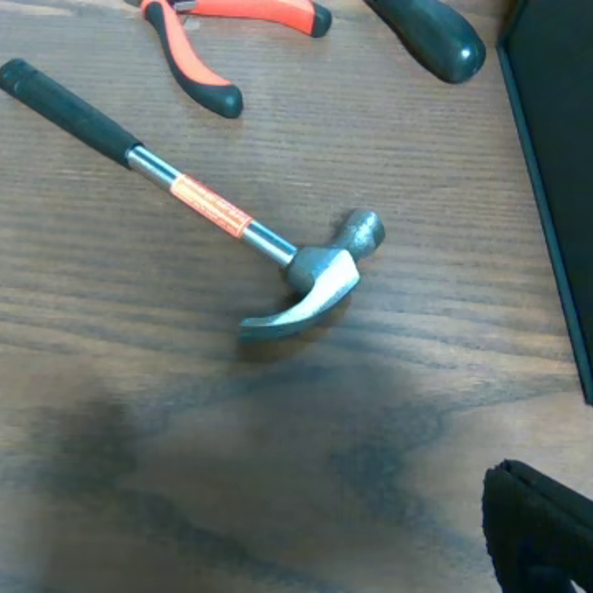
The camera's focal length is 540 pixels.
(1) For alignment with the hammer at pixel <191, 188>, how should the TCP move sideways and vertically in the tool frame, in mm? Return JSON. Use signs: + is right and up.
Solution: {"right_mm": -14, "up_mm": 19}
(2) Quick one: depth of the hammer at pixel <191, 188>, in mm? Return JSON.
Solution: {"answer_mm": 206}
